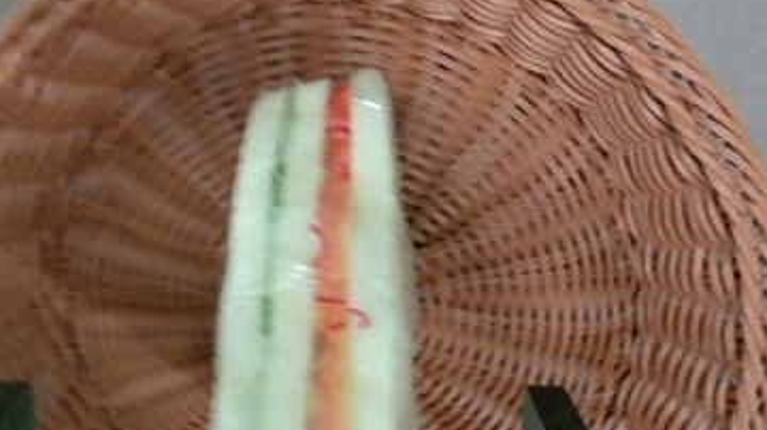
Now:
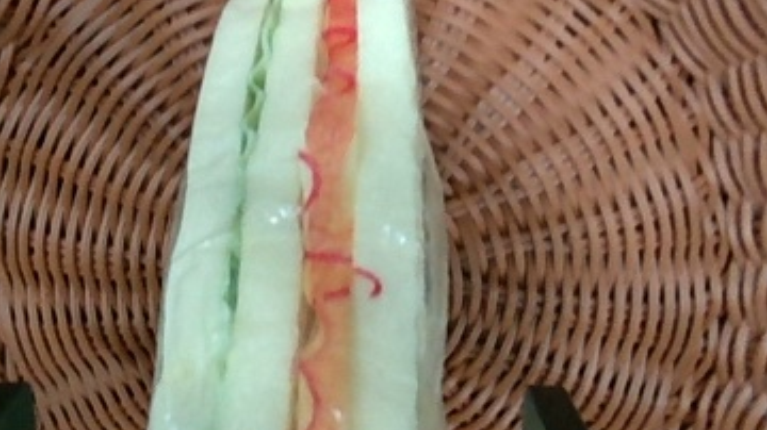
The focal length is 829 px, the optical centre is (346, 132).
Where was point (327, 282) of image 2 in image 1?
[330, 318]
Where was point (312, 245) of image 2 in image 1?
[320, 293]
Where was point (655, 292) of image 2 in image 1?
[580, 313]
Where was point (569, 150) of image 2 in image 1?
[512, 209]
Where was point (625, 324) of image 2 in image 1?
[558, 338]
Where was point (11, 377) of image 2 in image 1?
[87, 381]
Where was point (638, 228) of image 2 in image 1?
[565, 266]
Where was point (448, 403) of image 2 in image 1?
[425, 399]
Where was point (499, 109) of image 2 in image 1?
[459, 179]
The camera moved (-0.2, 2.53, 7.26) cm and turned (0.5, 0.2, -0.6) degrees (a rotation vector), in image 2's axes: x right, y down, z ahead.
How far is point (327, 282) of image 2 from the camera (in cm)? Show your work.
Same point in image 1: (330, 318)
Lens distortion: small
With the camera's turn undone = (330, 318) rotated by (-0.5, -0.2, 0.6) degrees = (325, 325)
Disparity in y = 325 - 282 = 43 px
Pixels from centre = 325 - 132 = 193 px
Depth = (focal length * move down - pixels from centre * move ahead) / disparity = (829 * 2.53 - 193 * 7.26) / 43 = (2097.37 - 1401.18) / 43 = 696.19 / 43 = 16.2 cm
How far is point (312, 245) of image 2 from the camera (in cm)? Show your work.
Same point in image 1: (320, 293)
Lens distortion: small
With the camera's turn undone = (320, 293) rotated by (-0.5, -0.2, 0.6) degrees = (315, 300)
Disparity in y = 300 - 245 = 55 px
Pixels from centre = 300 - 132 = 168 px
Depth = (focal length * move down - pixels from centre * move ahead) / disparity = (829 * 2.53 - 168 * 7.26) / 55 = (2097.37 - 1219.68) / 55 = 877.69 / 55 = 16.0 cm
